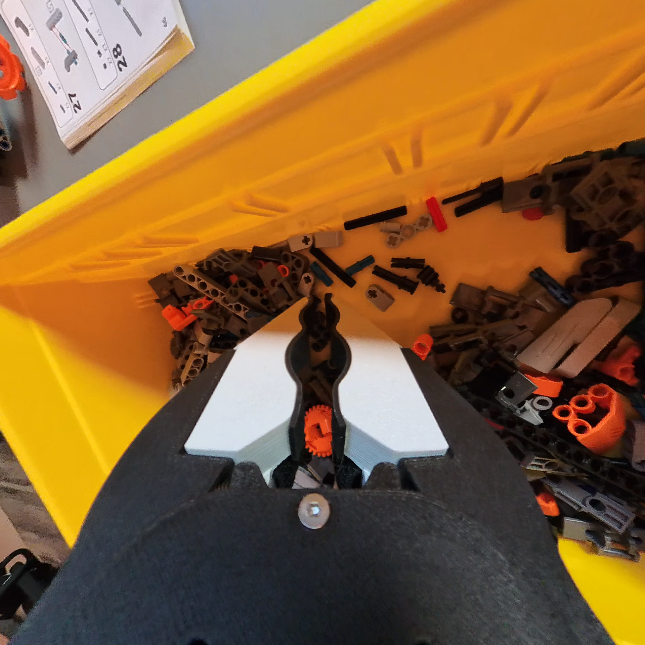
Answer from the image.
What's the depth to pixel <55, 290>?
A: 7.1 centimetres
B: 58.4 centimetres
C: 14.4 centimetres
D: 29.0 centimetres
C
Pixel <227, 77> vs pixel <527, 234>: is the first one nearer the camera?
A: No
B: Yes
A
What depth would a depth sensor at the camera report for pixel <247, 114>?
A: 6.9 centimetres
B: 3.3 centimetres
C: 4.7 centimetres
C
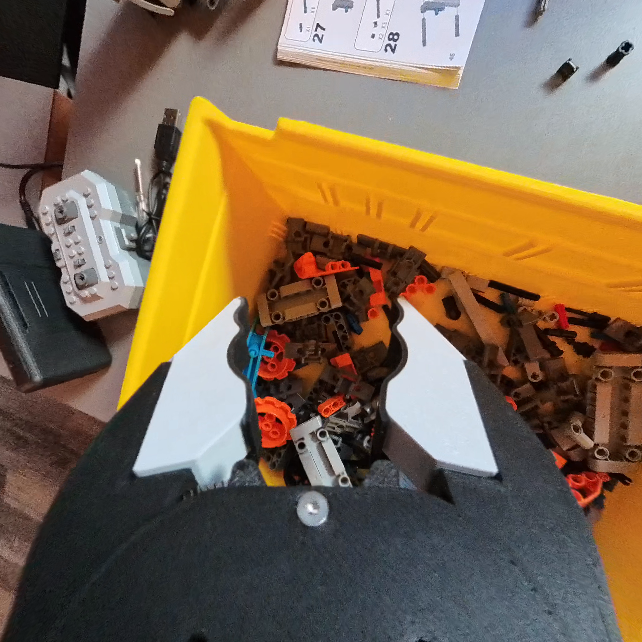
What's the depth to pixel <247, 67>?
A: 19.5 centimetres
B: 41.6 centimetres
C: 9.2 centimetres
A
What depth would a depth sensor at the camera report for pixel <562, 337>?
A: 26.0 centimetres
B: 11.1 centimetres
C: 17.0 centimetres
C
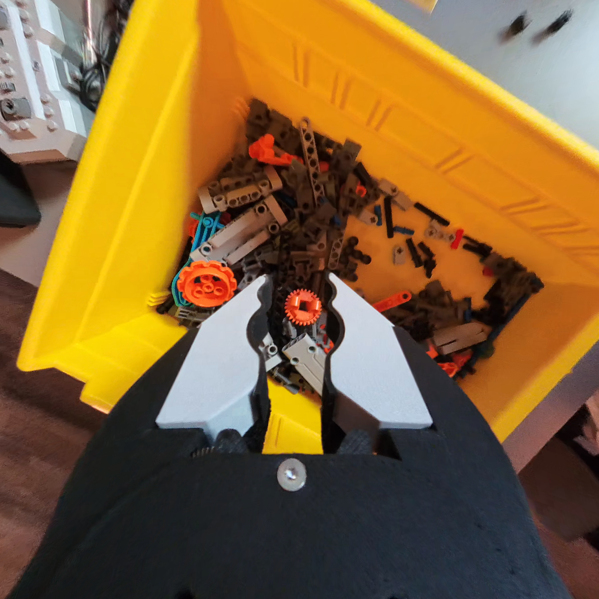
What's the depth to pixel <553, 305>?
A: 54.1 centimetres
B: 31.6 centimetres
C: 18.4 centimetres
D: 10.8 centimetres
C
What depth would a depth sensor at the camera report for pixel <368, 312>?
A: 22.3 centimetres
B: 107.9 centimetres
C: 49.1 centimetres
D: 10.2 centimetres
D
